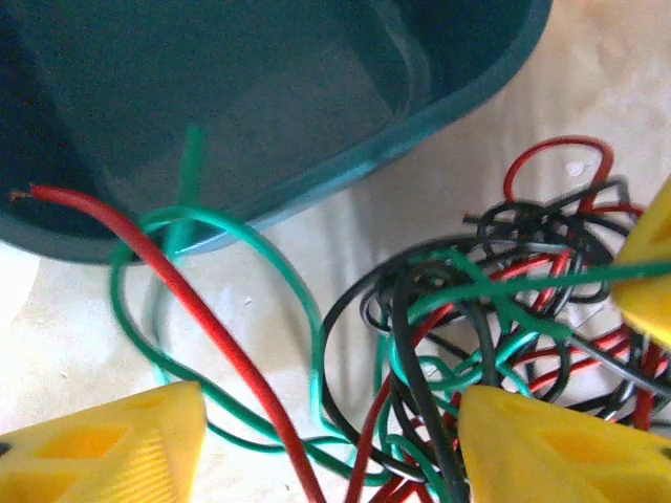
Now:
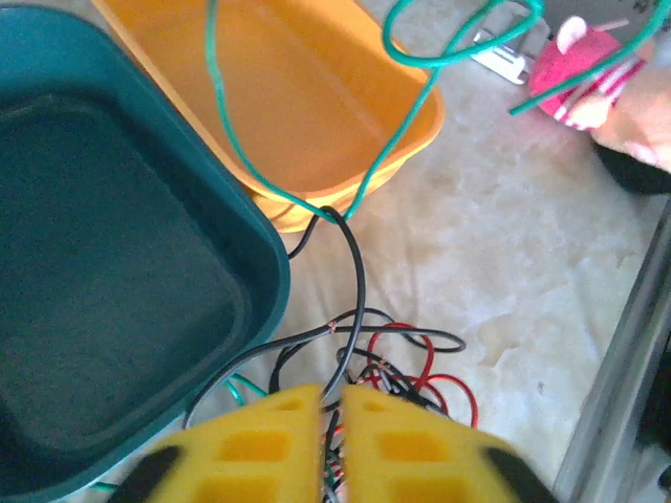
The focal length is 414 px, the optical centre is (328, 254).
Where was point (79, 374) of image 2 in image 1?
[179, 132]
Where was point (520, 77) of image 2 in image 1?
out of view
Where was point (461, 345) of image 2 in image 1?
out of view
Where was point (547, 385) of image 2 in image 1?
out of view
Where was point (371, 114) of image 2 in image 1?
out of view
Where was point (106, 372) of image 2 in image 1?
[213, 137]
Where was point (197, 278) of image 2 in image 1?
[348, 31]
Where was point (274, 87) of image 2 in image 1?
out of view
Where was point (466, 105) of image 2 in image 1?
out of view
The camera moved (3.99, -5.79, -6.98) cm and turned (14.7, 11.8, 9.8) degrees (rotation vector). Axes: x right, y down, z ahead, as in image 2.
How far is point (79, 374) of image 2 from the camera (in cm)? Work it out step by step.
Match in image 1: (179, 132)
Lens distortion: small
With the camera's turn undone = (179, 132) rotated by (-14.7, -11.8, -9.8) degrees = (70, 271)
Shift in y = 271 − 374 = -103 px
Pixels from centre = 271 − 254 = 17 px
Depth = (focal length × move down − pixels from centre × move ahead) / shift = (414 × (-5.79) − 17 × (-6.98)) / (-103) = (-2397.06 − (-118.66)) / (-103) = -2278.4 / (-103) = 22.1 cm
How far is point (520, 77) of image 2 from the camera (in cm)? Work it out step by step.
Match in image 1: out of view, so can't triangulate
Estimated depth ≈ 40.2 cm
